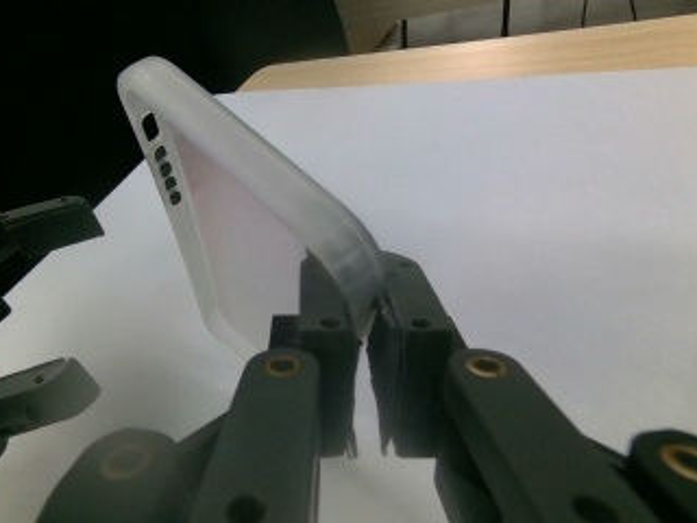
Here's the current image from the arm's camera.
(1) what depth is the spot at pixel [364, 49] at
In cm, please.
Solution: 192 cm
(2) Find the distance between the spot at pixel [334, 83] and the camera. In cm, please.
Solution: 53 cm
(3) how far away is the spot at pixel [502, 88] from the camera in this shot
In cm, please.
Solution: 36 cm
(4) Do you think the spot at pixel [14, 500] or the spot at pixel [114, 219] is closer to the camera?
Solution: the spot at pixel [14, 500]
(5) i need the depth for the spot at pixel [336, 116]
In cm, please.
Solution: 43 cm
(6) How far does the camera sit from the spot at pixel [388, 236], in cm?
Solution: 31 cm
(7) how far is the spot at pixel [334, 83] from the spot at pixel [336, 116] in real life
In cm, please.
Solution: 12 cm
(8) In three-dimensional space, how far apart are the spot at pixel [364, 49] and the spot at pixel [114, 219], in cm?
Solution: 170 cm
